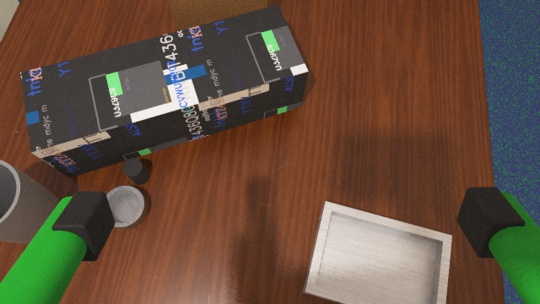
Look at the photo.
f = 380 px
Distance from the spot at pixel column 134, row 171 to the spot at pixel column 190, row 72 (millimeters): 101
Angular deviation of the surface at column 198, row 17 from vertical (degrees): 0
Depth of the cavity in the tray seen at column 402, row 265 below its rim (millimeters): 13
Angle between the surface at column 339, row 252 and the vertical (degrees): 90
